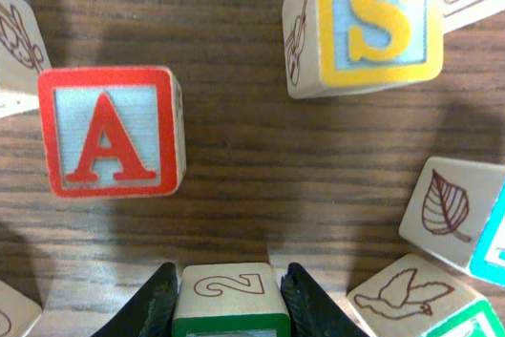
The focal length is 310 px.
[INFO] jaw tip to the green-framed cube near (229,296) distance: 0.015 m
